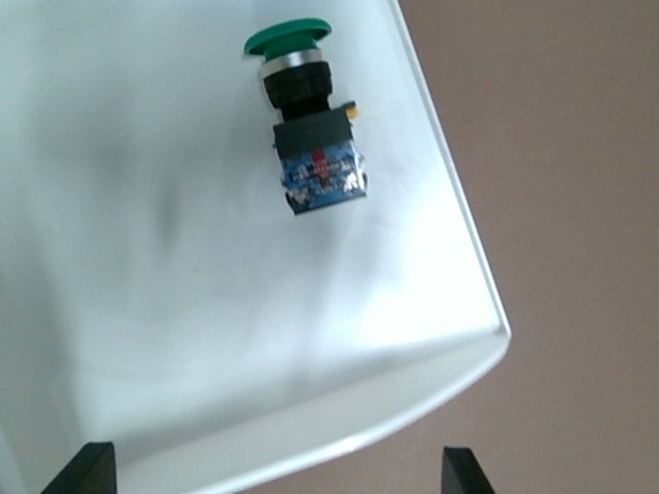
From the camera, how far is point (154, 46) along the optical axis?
11.07 inches

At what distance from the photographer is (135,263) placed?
0.954 ft

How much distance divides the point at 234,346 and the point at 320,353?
0.046m

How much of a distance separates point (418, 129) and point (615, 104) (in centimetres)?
13.2

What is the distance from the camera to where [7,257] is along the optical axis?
293 mm

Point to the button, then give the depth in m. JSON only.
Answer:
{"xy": [310, 127], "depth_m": 0.244}

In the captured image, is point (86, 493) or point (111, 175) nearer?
point (86, 493)

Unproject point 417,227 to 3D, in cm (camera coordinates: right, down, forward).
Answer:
(4.5, -1.0, 28.8)

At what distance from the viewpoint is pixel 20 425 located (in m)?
0.301

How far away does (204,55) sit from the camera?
281 millimetres

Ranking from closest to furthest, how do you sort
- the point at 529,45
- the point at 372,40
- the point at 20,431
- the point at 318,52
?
the point at 318,52 → the point at 372,40 → the point at 20,431 → the point at 529,45

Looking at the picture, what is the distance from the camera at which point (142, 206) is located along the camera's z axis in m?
0.288

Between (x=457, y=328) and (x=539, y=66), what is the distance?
16.1 centimetres

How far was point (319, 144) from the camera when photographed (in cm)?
24.4

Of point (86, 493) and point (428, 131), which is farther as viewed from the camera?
point (428, 131)

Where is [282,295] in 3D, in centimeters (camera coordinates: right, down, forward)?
(-2.5, 2.5, 29.1)

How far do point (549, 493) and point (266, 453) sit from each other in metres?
0.214

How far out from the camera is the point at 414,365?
0.957 ft
